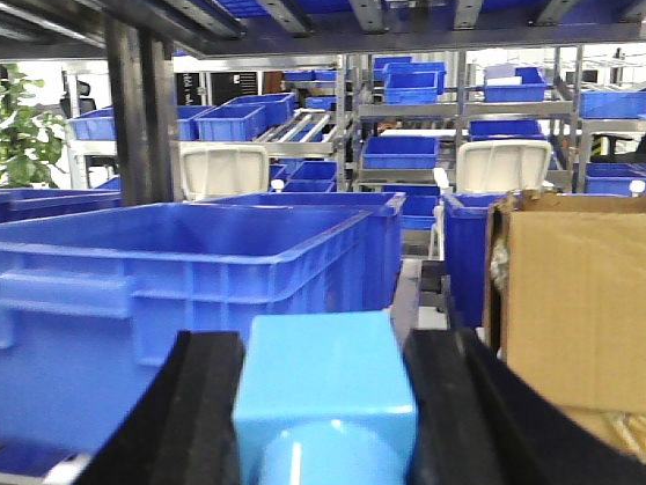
Is the distance from the camera to the light blue block at x=324, y=387 smaller than the distance from the camera to the cardboard box at x=593, y=306?
yep
The large blue bin at x=160, y=269 closer than pixel x=622, y=376?
yep
How far does the camera sit from pixel x=283, y=366? [meters]
~0.098 metres
camera distance: pixel x=123, y=163 less than pixel x=336, y=398?
nope
